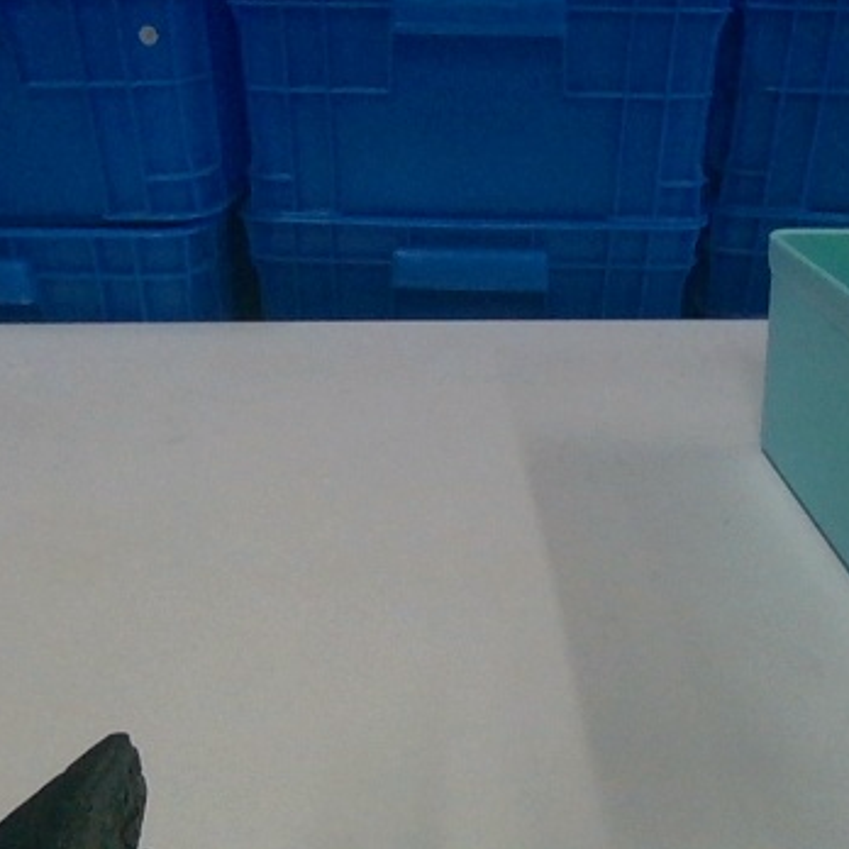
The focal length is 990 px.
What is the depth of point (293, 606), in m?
0.363
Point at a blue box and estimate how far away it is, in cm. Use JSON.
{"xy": [423, 84], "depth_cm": 59.8}
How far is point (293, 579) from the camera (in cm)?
38.0
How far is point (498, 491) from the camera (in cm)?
44.0
